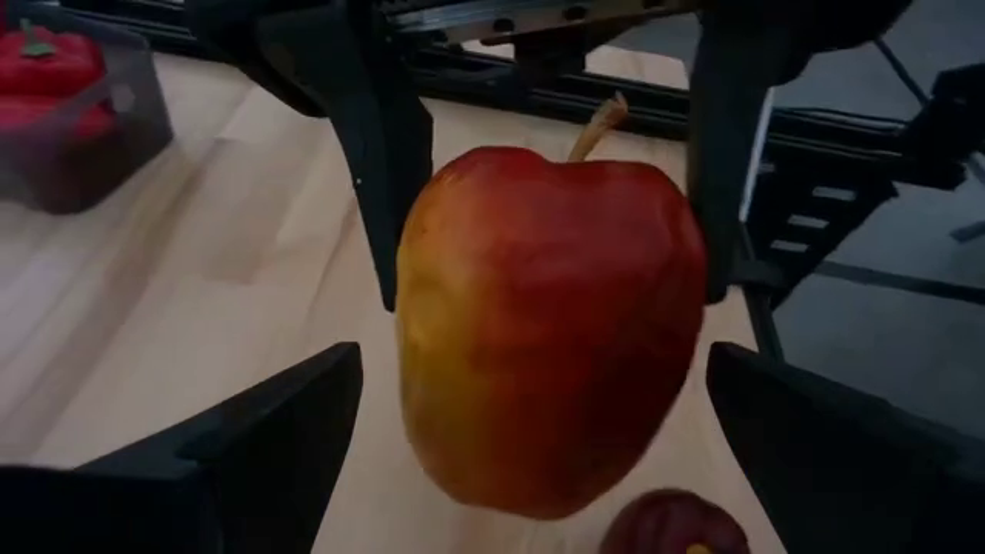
**Question:** Determine the displacement, expressed in the gripper frame, that brings the fingertips to the fruit at column 551, row 254. In inches, please. Count left and down and forward as positive.
**Answer:** 0.0, -1.1, -0.3

